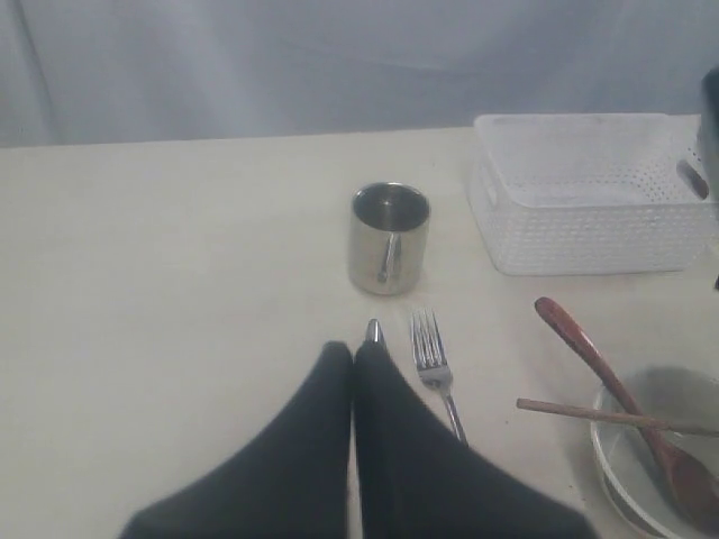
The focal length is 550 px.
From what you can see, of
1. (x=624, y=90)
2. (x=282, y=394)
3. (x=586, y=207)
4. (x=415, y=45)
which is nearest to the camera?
(x=282, y=394)

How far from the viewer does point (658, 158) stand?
0.598 metres

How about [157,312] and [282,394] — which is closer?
[282,394]

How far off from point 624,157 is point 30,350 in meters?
0.606

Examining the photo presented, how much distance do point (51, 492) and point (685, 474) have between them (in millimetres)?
402

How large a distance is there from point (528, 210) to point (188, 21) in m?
0.674

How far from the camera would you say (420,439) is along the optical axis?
0.075 m

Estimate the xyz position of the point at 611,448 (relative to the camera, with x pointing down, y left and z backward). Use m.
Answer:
(0.139, -0.173, -0.380)

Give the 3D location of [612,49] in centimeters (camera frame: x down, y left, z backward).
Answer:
(-37.7, -49.5, -108.2)

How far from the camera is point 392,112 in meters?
1.084

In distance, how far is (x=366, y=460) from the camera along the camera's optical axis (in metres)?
0.073

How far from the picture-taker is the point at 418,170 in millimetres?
644

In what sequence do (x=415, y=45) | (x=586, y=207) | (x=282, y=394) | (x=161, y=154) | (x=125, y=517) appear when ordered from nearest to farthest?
1. (x=125, y=517)
2. (x=282, y=394)
3. (x=586, y=207)
4. (x=161, y=154)
5. (x=415, y=45)

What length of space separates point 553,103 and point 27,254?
98.7 cm

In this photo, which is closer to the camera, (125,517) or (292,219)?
(125,517)

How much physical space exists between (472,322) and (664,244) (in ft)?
0.636

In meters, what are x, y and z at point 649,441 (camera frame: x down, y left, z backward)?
(0.128, -0.190, -0.364)

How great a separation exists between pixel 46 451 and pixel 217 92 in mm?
725

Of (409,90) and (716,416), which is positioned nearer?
(716,416)

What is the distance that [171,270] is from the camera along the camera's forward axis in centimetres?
50.4

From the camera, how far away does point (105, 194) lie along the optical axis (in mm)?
578

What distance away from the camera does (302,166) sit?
637mm

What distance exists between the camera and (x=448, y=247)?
21.49 inches
